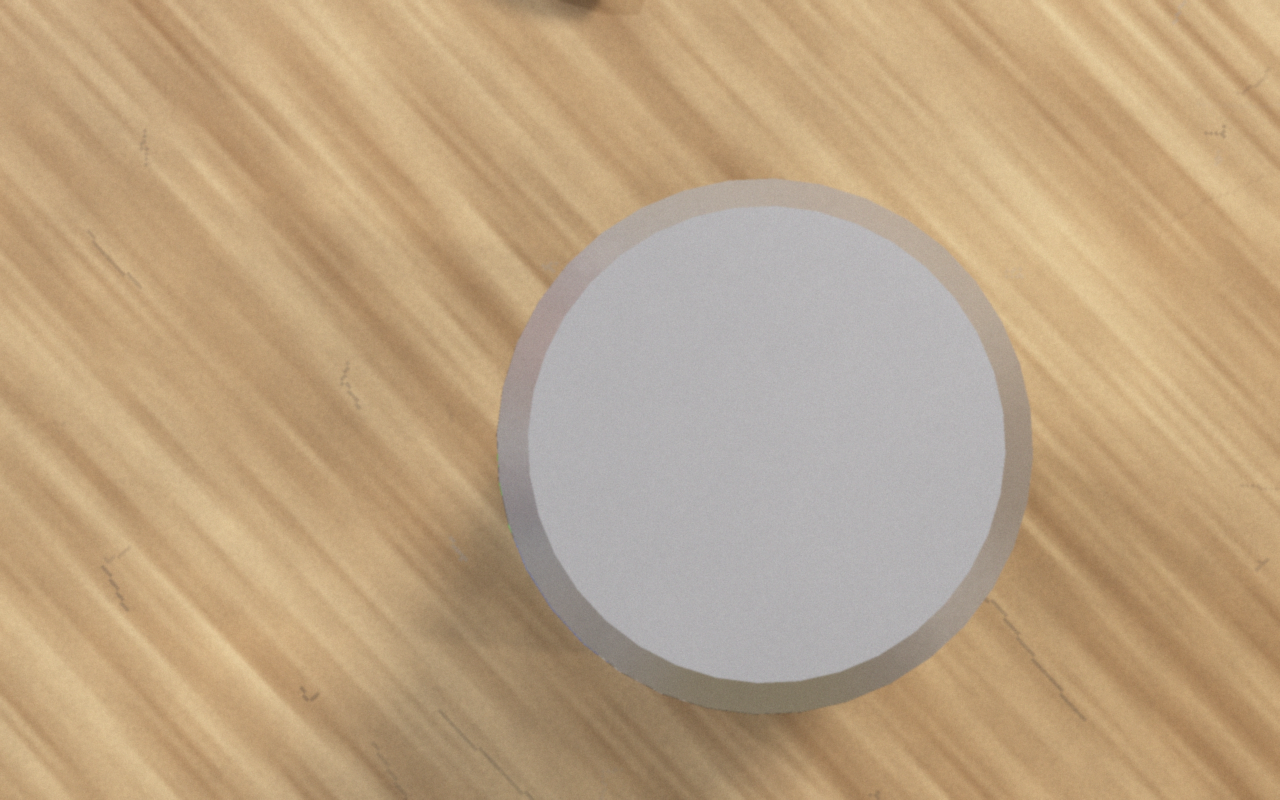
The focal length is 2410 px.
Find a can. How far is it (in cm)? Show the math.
Position in the image: (764, 446)
Endpoints: (526, 327), (1003, 566)
Size in pixels = sqrt((1003 - 526)^2 + (566 - 327)^2) = 534 px
Physical size ≈ 6.5 cm
Distance from the camera = focal length * physical size / size in pixels = 2410 * 6.5 / 534 = 29.3 cm
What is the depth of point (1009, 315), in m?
0.41
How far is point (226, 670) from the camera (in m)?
0.41
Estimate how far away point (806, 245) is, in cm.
29.3
